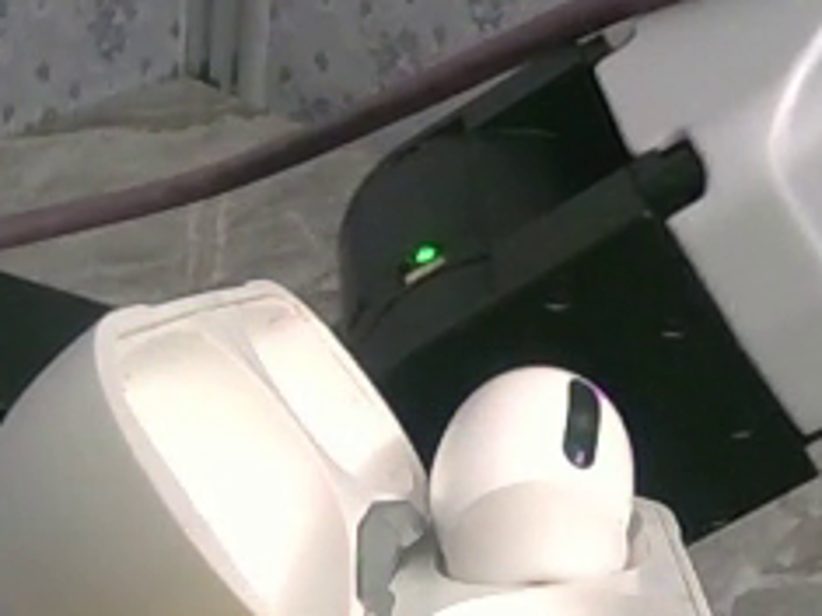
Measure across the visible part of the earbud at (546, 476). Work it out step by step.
True span ≈ 1.4 cm
Endpoints: (431, 476), (631, 476)
Apparent span = 631 - 431 = 200 px
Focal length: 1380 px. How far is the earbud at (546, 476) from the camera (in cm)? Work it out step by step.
Depth = focal length * true span / apparent span = 1380 * 1.4 / 200 = 9.7 cm
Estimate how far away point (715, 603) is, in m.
0.539
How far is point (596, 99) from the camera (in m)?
0.224
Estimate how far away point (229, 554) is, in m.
0.061
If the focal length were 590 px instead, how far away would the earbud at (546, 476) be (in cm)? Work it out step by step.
Depth = focal length * true span / apparent span = 590 * 1.4 / 200 = 4.1 cm
